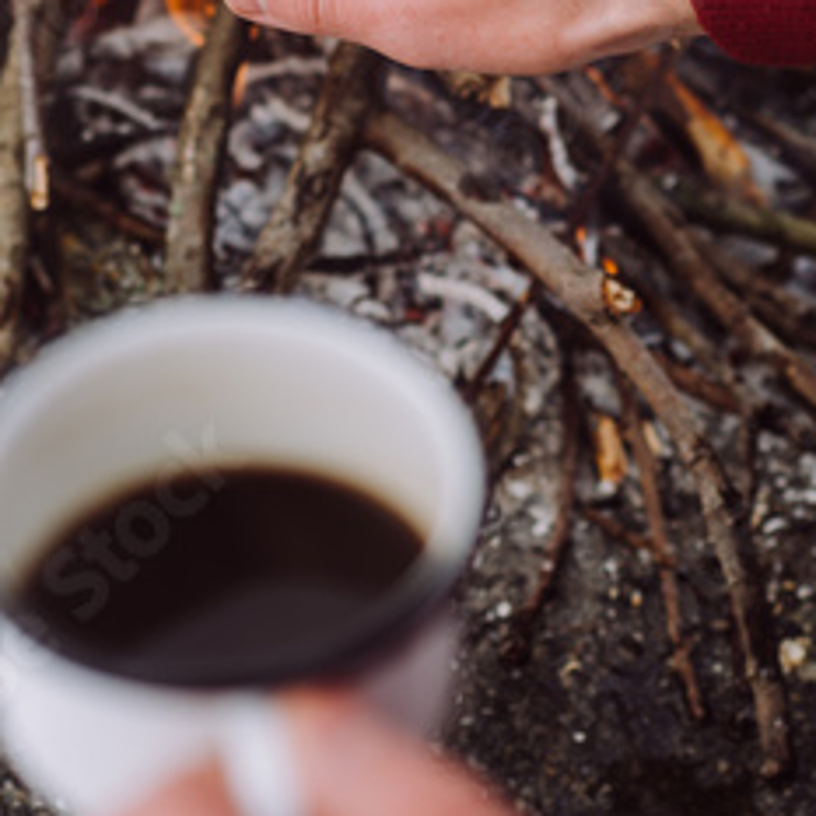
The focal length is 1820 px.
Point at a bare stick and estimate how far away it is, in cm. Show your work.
Position in the image: (646, 383)
Edges: (386, 110), (786, 768)
Size in the image = sqrt((786 - 386)^2 + (768 - 110)^2) = 770 px
True size ≈ 25.4 cm
Distance = focal length * true size / size in the image = 1820 * 25.4 / 770 = 60.0 cm
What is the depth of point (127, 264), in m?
0.733
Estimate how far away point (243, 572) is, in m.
0.372
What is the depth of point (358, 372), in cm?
36.2
